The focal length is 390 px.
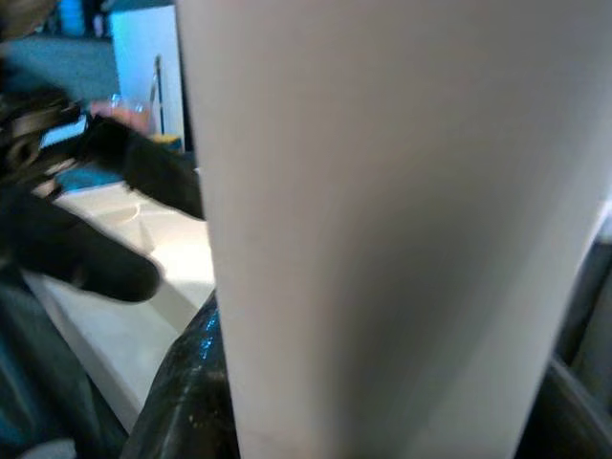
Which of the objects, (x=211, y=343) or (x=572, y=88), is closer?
(x=572, y=88)

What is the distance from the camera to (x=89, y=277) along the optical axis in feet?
0.395

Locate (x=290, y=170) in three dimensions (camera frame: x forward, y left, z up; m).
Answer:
(0.044, 0.002, 0.006)

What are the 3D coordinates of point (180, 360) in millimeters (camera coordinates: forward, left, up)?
(62, 20, -22)

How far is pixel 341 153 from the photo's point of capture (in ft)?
0.140

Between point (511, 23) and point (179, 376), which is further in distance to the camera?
point (179, 376)

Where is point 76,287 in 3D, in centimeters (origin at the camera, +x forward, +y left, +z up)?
(12.2, 7.3, -2.0)

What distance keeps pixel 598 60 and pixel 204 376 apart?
2.54 inches

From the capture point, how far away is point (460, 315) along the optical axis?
0.169 feet

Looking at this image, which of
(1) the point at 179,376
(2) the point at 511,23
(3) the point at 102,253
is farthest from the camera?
(3) the point at 102,253

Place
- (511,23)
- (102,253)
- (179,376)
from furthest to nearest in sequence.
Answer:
(102,253), (179,376), (511,23)

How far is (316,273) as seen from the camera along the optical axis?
4.9 centimetres

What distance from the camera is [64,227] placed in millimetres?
117

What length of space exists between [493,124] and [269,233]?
1.11 inches

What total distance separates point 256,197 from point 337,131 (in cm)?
1.2

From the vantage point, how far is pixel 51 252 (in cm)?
11.7

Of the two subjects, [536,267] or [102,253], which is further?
[102,253]

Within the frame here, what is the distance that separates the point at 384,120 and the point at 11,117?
0.135 m

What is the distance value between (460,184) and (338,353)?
0.090 ft

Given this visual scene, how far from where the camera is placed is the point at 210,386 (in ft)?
0.197

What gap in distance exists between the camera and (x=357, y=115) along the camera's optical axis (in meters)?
0.042

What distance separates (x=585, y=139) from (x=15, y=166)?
0.157m

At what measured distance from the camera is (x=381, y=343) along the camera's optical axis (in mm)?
53
